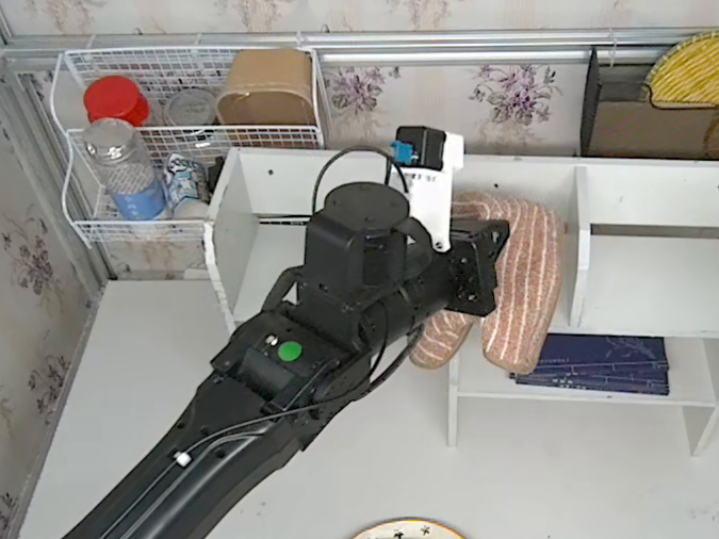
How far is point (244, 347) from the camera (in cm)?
50.7
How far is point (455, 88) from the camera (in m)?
1.05
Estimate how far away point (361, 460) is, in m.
1.00
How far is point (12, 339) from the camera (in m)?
0.98
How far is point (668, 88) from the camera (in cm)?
98.3
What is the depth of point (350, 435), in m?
1.04
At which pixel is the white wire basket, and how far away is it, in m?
(150, 131), 0.936 m
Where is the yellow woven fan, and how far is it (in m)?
(713, 67), 0.960 m
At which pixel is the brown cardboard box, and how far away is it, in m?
(268, 86), 0.885 m
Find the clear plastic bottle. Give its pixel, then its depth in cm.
(131, 183), 92.4 cm
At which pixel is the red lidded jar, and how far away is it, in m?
(115, 96), 0.934 m
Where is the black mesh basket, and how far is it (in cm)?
(619, 123), 98.4 cm
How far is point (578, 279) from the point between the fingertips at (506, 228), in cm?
13.0
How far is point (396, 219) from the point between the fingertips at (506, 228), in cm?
20.2
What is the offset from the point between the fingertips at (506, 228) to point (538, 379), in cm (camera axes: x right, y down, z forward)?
5.6, 14.4, 24.4
